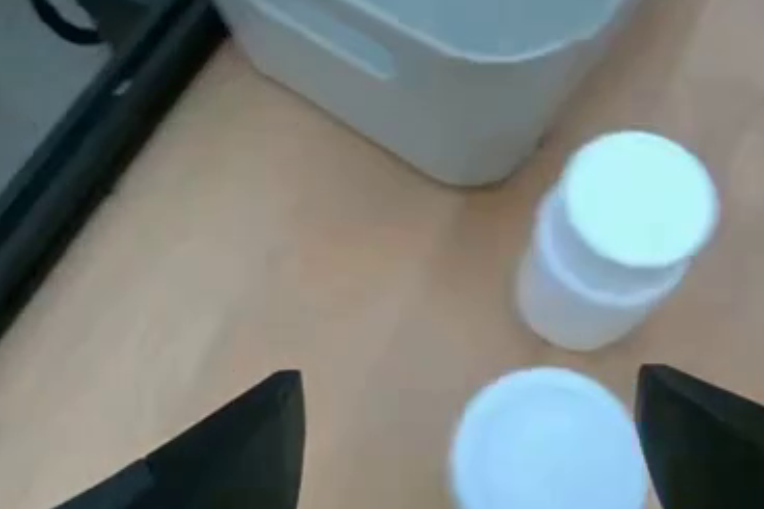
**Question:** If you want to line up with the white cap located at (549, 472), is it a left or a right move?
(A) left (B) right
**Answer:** B

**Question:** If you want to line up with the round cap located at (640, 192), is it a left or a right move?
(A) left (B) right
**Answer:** B

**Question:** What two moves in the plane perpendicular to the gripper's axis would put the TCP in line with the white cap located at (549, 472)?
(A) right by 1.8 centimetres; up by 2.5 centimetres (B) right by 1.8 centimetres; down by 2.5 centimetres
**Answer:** B

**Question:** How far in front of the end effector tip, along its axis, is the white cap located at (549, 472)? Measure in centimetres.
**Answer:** 1.2 centimetres.

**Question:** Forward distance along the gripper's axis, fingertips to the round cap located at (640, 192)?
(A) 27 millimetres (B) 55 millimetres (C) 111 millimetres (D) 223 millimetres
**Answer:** B

